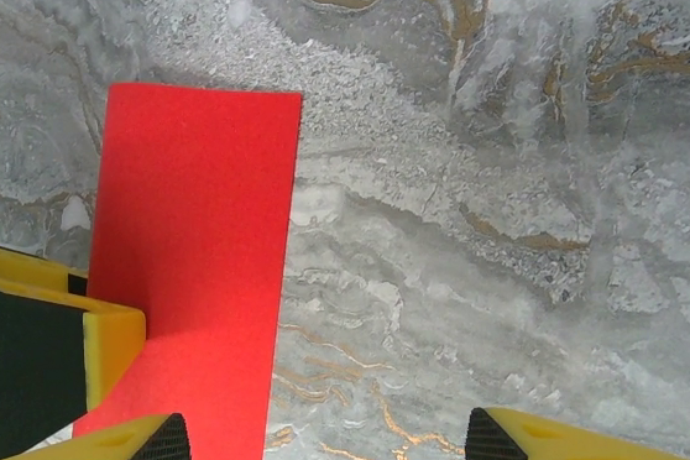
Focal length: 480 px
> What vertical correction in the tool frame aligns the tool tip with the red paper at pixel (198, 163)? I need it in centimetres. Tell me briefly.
Around 1.9 centimetres up, I think.
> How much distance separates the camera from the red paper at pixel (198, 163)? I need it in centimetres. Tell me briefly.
It's 20.3 centimetres away.
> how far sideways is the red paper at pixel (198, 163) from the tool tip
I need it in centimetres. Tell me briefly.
That's 5.2 centimetres left.
